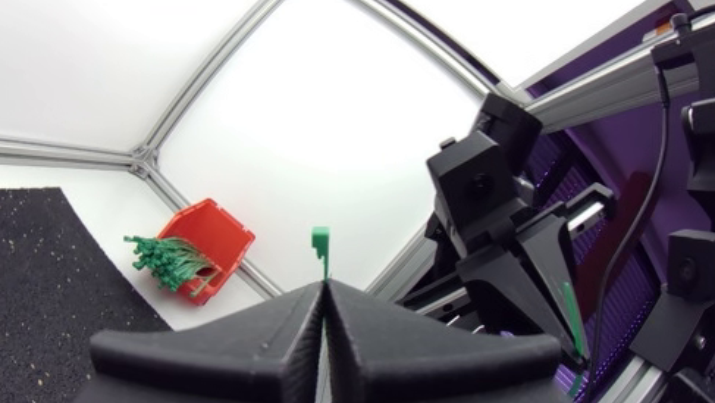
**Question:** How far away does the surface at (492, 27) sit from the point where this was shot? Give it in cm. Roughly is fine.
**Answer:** 58 centimetres.

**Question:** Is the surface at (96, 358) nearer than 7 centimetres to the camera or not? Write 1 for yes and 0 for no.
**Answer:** 1

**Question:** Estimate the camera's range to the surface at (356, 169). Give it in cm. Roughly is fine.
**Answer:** 82 centimetres.

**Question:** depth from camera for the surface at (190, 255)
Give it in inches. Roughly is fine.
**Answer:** 22 inches.

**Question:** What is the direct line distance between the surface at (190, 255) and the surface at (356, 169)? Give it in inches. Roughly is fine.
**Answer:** 17 inches.

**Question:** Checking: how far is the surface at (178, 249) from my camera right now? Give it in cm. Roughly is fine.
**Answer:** 52 centimetres.

